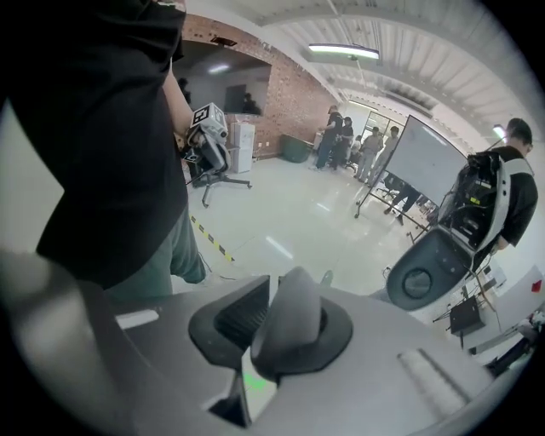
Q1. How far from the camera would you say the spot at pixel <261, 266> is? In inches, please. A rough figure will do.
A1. Maybe 42 inches.

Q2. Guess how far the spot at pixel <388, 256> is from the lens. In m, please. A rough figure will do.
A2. Its depth is about 1.37 meters.

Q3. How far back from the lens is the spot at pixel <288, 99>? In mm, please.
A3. Depth: 2515 millimeters.

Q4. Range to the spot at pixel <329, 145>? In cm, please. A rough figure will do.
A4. It's roughly 292 centimeters from the lens.

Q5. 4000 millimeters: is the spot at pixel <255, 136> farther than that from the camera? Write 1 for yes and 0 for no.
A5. 0

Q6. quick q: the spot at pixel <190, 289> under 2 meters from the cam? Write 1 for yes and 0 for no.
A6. 1

